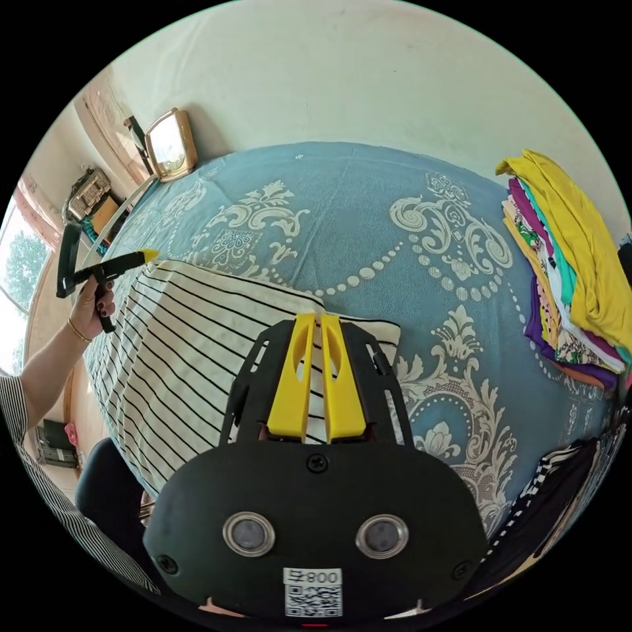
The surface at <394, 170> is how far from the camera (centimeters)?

35.3 cm.

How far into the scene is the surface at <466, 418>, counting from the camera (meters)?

0.163 m.

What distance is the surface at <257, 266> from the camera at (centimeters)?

30.7 cm.

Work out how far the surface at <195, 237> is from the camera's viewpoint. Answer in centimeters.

38.5 cm.

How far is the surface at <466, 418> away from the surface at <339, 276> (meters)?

0.262 m.

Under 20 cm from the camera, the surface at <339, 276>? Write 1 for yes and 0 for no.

0

